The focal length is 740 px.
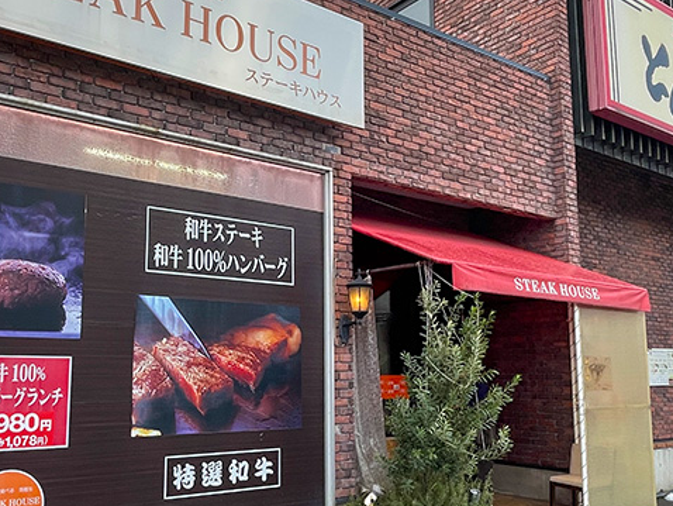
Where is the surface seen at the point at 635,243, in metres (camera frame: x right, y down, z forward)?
(4.74, -0.16, 12.18)

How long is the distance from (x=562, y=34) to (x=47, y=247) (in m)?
7.35

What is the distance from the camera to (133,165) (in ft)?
18.6

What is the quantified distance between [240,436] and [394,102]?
380cm

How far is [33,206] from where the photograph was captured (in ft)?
16.7

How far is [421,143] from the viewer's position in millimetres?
7965

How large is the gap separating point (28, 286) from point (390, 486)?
143 inches

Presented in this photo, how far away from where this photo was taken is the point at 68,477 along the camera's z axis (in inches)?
199

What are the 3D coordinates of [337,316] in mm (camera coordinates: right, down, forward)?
(-1, 586, 6862)

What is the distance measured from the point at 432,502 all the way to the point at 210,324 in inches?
91.8

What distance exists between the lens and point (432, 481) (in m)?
6.30

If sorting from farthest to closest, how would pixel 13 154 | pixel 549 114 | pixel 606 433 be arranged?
pixel 549 114
pixel 606 433
pixel 13 154

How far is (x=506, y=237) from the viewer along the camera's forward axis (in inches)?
390

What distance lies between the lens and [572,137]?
9666mm

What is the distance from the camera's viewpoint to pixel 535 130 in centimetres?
943

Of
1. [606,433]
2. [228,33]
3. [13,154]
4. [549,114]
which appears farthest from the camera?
[549,114]

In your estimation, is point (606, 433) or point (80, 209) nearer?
point (80, 209)

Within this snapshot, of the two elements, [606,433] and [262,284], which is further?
[606,433]

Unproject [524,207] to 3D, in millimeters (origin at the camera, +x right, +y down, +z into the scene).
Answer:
(2249, -547, 9083)

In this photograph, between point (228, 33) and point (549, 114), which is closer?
point (228, 33)

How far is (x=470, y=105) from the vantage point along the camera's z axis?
28.3 feet

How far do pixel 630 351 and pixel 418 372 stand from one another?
309 cm

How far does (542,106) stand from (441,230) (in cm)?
206
